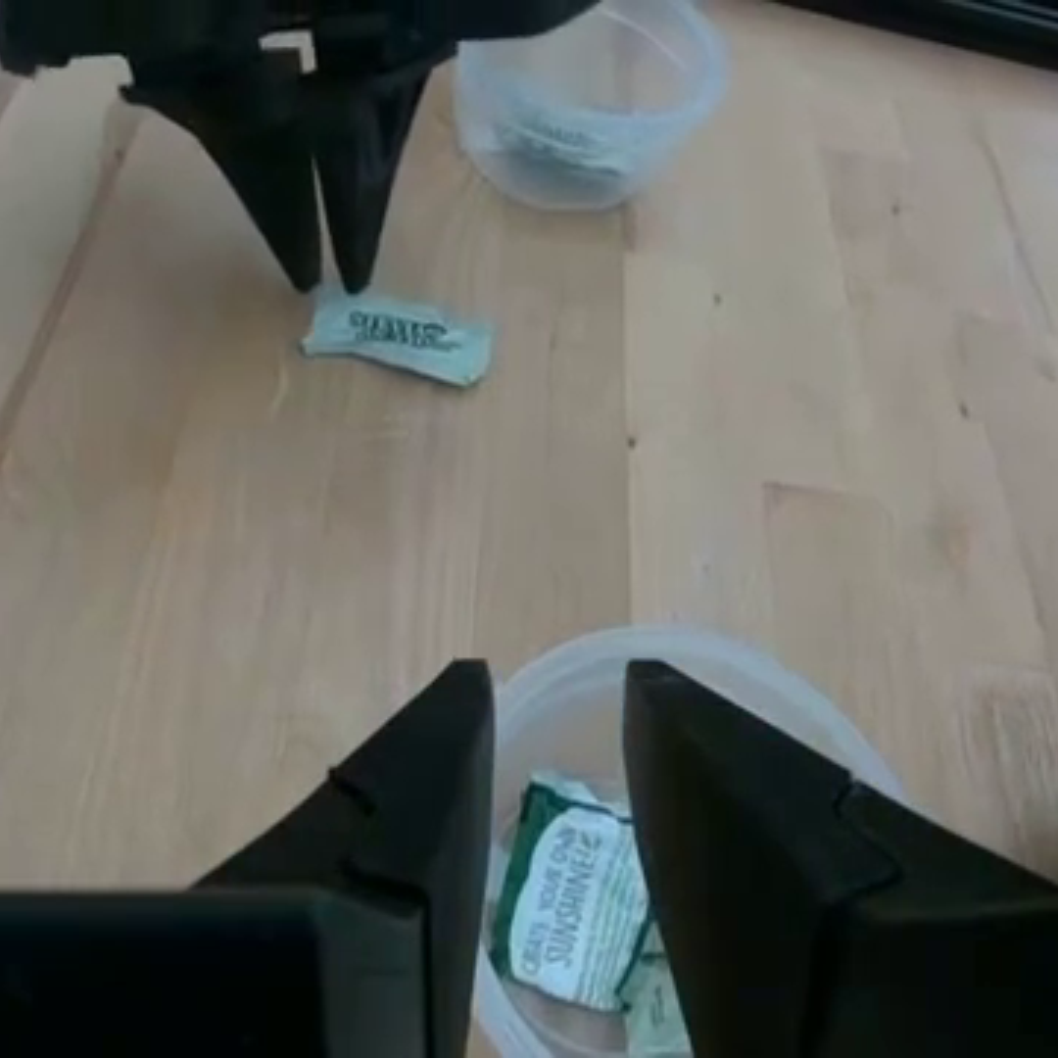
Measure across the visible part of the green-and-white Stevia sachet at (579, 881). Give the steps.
Real span ≈ 4.6 cm
Endpoints: (552, 996), (599, 801)
Span in the image = √((599 - 552)² + (996 - 801)²) = 201 px
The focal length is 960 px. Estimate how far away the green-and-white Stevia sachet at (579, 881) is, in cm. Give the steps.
Distance = focal length · real span / span in the image = 960 · 4.6 / 201 = 22.0 cm
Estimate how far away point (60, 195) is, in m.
0.329
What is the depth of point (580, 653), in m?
0.216
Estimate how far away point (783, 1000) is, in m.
0.066
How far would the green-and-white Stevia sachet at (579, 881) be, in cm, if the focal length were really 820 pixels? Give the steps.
Distance = focal length · real span / span in the image = 820 · 4.6 / 201 = 18.8 cm
